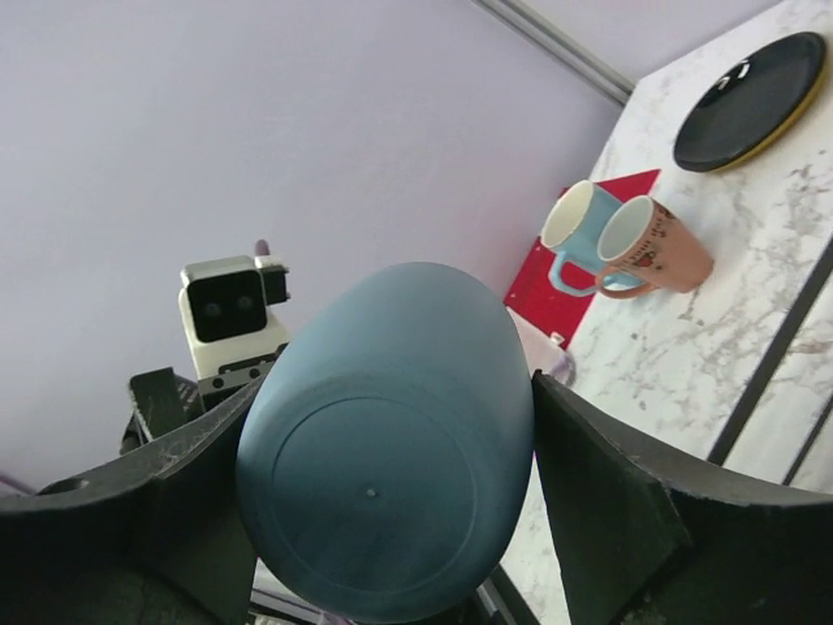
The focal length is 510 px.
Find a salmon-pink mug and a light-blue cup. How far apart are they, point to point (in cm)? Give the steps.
Salmon-pink mug: pixel (646, 244), depth: about 44.1 cm
Light-blue cup: pixel (582, 211), depth: about 51.3 cm
Gap in the image plane: about 5.3 cm
Depth gap = 51.3 - 44.1 = 7.2 cm
Distance = sqrt(gap in the image plane^2 + depth gap^2) = sqrt(5.3^2 + 7.2^2) = 8.9 cm
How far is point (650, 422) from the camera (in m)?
0.447
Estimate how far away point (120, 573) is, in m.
0.064
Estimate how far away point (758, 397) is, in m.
0.365
